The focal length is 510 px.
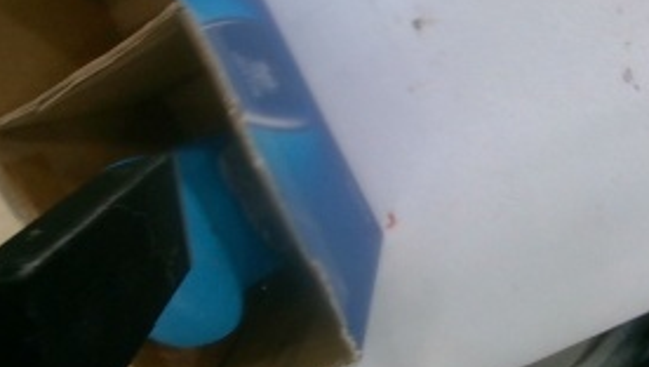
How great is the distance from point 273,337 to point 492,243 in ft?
0.550

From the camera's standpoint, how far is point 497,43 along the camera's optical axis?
32.5cm

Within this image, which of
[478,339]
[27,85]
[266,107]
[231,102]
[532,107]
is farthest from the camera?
[478,339]

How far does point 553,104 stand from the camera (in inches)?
12.89

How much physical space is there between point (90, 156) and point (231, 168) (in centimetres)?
7.1

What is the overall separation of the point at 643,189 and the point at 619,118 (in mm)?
53

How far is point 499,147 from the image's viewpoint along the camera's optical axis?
0.339m

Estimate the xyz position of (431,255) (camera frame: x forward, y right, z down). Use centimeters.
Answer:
(36.2, 7.7, 5.1)

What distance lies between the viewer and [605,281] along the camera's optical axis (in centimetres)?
34.8

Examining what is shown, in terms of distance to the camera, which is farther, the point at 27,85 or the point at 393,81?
the point at 393,81

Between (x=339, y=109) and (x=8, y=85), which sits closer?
(x=8, y=85)

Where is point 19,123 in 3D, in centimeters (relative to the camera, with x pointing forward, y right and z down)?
(21.4, -12.0, -2.4)

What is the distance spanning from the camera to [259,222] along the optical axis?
0.252 metres

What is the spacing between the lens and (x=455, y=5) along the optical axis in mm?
324

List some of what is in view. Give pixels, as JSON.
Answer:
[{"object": "blue bottle", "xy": [201, 264]}]

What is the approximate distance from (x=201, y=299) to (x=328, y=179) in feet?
0.314

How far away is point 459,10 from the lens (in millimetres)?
324

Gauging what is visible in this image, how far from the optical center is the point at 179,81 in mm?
334
